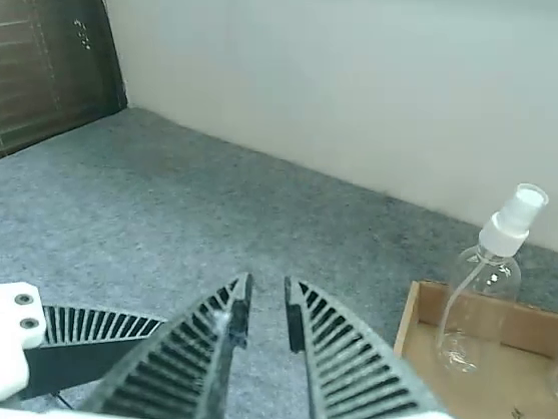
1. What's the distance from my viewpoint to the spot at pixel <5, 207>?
The spot at pixel <5, 207> sits about 20.4in away.
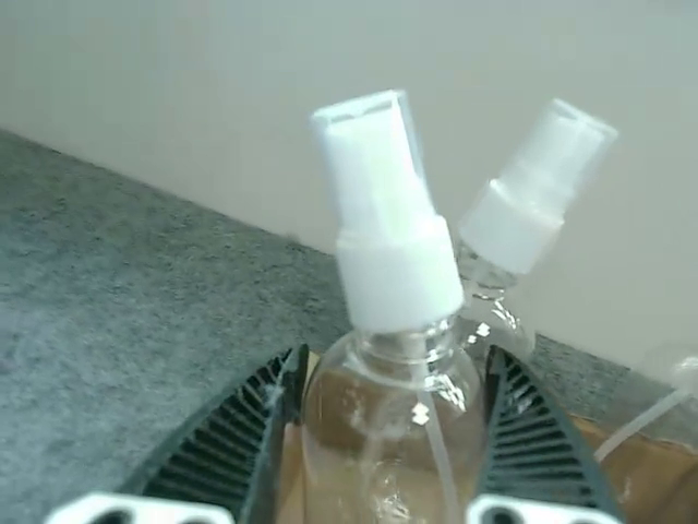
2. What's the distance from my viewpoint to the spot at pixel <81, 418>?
The spot at pixel <81, 418> sits about 7.5in away.
